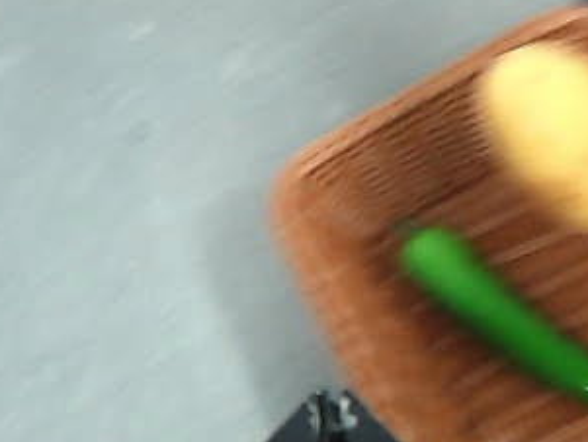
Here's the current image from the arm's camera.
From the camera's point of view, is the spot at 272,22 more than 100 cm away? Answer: no
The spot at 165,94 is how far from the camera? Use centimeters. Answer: 58.6
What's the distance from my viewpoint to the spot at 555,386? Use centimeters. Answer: 38.4
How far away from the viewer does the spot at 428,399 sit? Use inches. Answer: 15.6
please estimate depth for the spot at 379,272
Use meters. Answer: 0.456
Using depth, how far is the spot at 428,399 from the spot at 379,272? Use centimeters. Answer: 8.2
